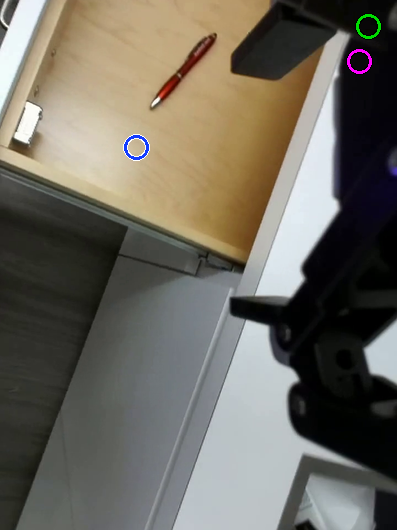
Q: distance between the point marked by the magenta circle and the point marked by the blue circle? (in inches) 17.5 inches
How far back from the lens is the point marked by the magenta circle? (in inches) 3.5 inches
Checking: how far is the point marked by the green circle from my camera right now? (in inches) 2.9 inches
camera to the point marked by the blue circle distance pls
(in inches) 19.9 inches
